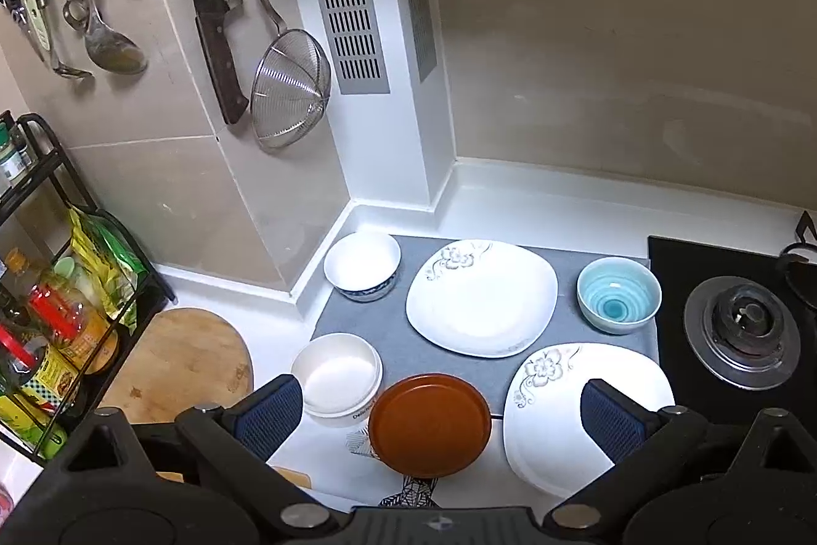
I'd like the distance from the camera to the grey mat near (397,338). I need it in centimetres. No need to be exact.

Roughly 65 centimetres.

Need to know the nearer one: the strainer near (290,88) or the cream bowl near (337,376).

The strainer is nearer the lens.

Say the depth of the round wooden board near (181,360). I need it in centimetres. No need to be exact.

The depth is 65 centimetres.

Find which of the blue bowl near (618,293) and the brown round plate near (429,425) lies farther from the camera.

The blue bowl is more distant.

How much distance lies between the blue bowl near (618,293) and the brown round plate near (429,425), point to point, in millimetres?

Estimated: 333 millimetres.

